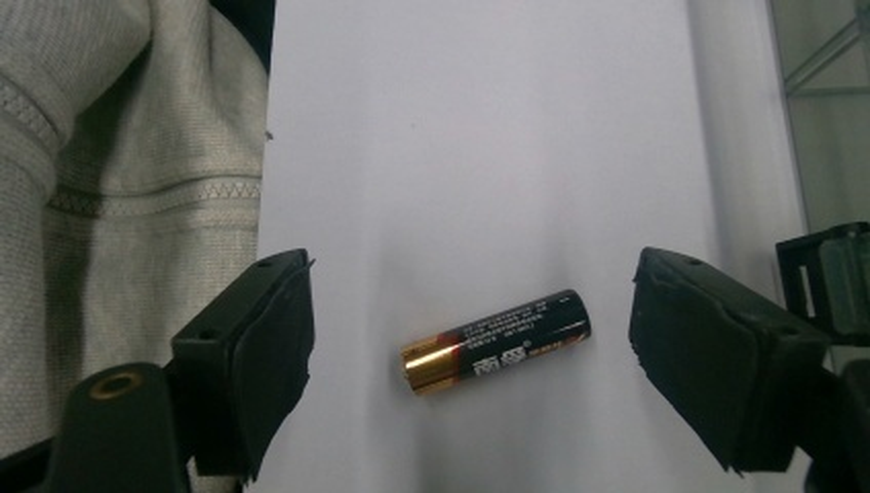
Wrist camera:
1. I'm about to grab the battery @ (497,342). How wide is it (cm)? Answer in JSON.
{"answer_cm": 1.3}
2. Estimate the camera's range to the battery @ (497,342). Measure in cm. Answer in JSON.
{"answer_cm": 11.2}
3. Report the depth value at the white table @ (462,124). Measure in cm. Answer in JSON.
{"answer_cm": 13.9}
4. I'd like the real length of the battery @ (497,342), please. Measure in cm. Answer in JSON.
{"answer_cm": 4.8}
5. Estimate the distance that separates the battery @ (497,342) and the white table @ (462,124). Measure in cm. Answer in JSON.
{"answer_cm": 6.8}
